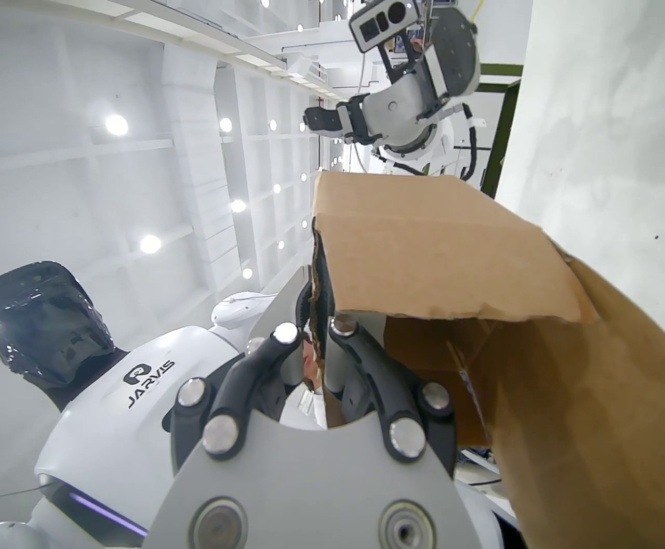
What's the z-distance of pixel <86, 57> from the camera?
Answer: Estimated at 257.6 cm.
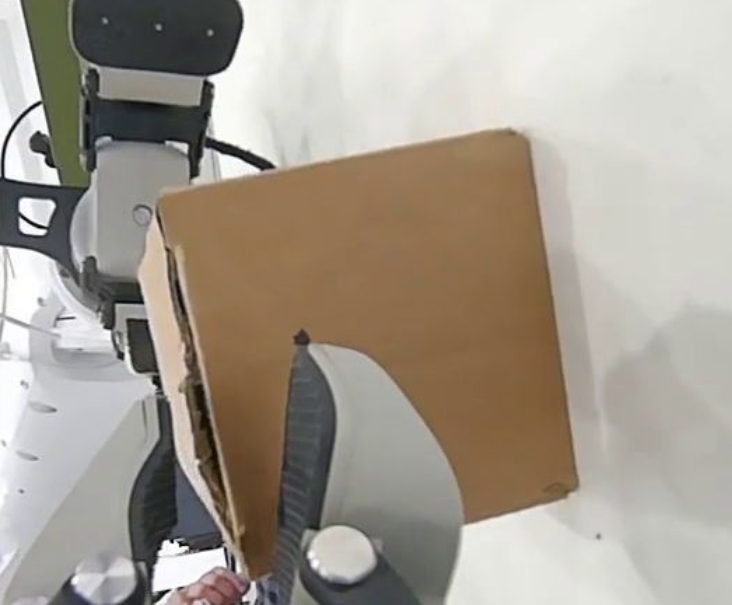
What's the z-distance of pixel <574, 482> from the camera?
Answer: Estimated at 15.2 cm.
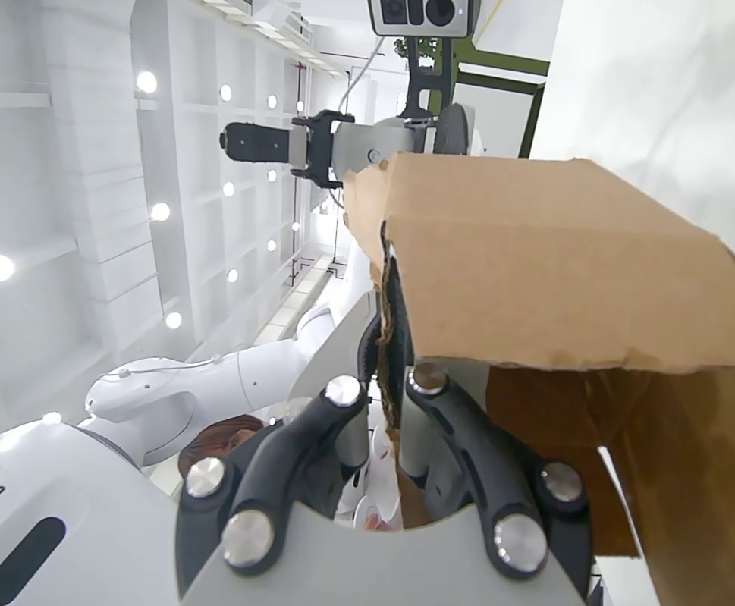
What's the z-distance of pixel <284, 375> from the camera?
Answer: Estimated at 53.2 cm.
